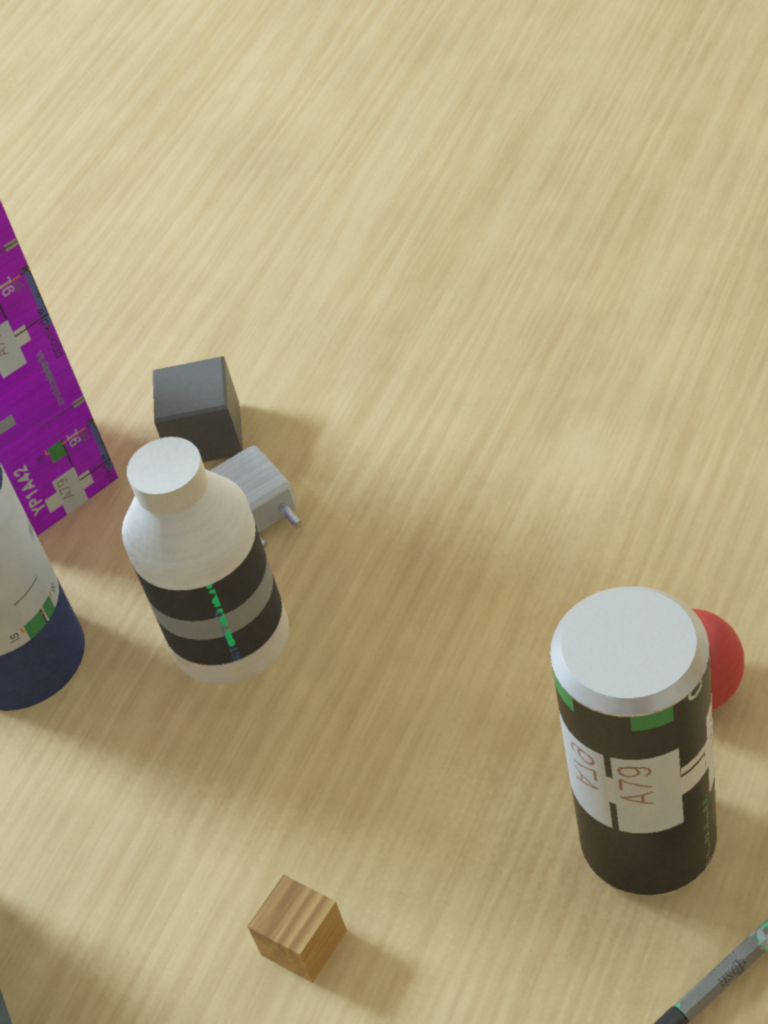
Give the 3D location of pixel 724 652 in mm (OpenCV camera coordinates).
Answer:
(135, 56, 701)

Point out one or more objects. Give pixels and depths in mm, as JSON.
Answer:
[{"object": "bottle", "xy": [202, 565], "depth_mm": 715}, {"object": "can", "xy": [638, 737], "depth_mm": 590}]

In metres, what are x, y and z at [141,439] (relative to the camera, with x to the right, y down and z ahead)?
(-0.121, -0.036, 0.882)

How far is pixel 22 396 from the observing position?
797 millimetres

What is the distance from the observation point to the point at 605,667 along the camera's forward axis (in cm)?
58.8

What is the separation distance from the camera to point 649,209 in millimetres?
929

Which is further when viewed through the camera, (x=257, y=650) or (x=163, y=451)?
(x=257, y=650)

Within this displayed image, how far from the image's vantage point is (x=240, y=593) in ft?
2.421

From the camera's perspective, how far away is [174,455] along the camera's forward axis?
709 millimetres

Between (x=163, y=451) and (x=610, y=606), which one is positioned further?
(x=163, y=451)

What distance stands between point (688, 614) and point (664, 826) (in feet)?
0.287

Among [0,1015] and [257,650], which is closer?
[0,1015]

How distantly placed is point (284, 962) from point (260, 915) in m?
0.022

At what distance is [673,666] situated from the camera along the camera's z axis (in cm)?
58.4

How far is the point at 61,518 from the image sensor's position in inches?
33.65

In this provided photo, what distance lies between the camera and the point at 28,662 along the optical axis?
0.766 metres

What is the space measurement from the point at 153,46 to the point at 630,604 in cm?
63.3

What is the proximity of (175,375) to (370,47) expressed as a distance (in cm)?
31.0
